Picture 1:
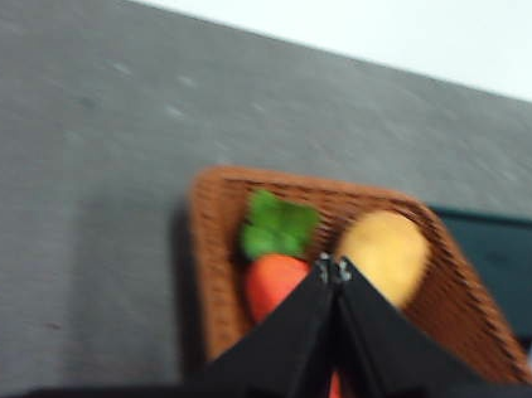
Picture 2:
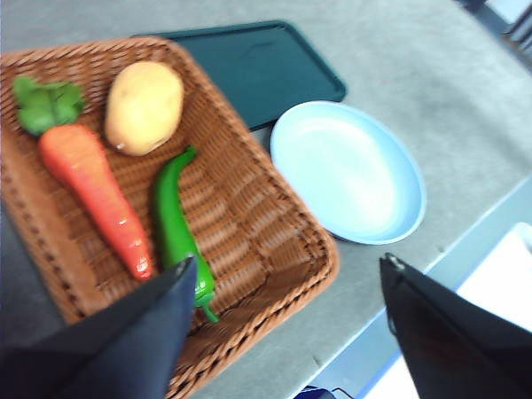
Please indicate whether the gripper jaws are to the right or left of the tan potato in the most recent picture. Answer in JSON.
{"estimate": "right"}
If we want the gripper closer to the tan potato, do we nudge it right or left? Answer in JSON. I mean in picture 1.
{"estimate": "right"}
